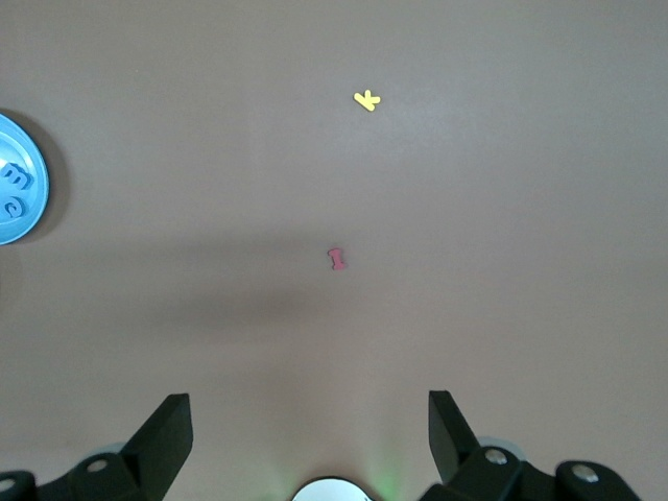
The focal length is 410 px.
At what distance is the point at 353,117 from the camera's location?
0.578 m

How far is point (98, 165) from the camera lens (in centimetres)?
59.0

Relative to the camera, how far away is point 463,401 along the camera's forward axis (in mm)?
670

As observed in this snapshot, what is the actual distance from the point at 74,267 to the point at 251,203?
11.67 inches

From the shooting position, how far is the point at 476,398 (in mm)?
669

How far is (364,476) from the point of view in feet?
2.290

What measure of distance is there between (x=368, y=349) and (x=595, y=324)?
1.202 feet

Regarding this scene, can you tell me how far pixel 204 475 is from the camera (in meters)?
0.696

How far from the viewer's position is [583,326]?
64.4cm

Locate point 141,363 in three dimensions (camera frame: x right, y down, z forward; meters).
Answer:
(-0.318, 0.182, 0.654)

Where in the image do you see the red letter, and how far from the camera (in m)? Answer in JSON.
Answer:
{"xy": [335, 260], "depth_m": 0.617}

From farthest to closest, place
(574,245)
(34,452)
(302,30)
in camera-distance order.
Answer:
(34,452) > (574,245) > (302,30)

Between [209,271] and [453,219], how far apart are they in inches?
15.02

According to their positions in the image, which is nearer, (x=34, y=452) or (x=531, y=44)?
(x=531, y=44)

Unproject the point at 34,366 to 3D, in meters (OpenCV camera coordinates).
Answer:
(-0.493, 0.188, 0.655)

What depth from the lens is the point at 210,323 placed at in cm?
64.0

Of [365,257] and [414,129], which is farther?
[365,257]

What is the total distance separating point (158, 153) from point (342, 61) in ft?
0.977
